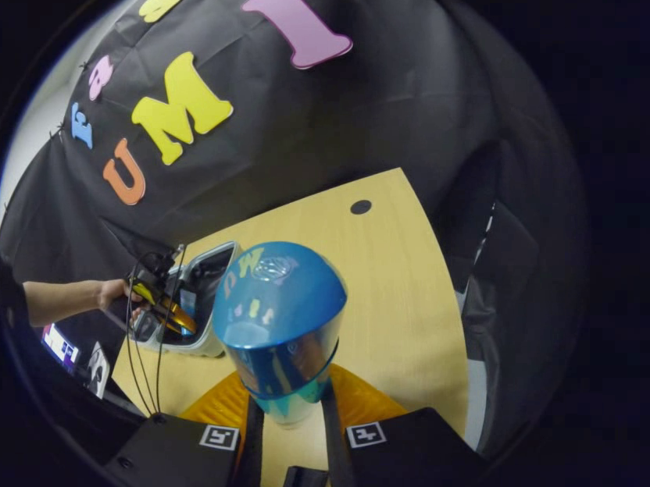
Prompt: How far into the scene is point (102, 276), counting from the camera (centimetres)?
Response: Around 83.1 centimetres

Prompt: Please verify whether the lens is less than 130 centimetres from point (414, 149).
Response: Yes

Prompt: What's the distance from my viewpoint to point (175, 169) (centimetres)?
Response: Around 70.9 centimetres

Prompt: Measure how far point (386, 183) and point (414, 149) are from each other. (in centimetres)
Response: Around 15.7 centimetres

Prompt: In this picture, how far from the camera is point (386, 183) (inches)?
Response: Around 28.2 inches

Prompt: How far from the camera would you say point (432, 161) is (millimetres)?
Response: Around 727 millimetres

